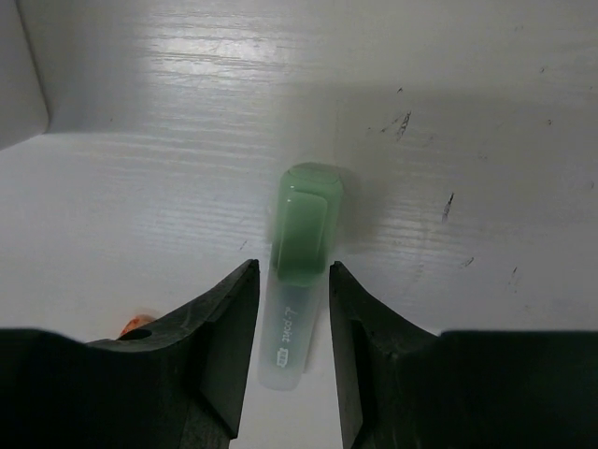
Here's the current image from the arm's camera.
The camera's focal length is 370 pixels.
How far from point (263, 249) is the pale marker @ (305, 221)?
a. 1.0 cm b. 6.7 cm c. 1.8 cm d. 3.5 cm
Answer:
d
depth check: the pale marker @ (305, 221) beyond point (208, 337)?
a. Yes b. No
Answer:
a
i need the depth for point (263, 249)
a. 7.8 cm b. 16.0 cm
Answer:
b
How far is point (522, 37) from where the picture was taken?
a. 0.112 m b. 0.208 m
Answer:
a
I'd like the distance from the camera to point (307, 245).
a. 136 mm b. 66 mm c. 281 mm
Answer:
a
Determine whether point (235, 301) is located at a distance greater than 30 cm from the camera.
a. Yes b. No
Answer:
b
